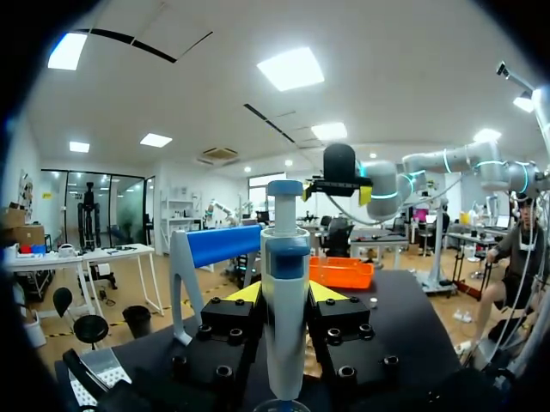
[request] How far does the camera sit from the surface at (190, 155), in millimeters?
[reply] Maybe 4027 mm.
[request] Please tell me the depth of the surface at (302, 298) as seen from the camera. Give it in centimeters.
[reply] About 9.1 cm.
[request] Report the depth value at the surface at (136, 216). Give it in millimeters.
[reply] 4268 mm, roughly.
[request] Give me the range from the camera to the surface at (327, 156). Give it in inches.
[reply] Looks like 13.6 in.
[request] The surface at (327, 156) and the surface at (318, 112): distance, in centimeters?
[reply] I'd say 268.3 cm.
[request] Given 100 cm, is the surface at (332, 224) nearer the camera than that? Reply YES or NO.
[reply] NO
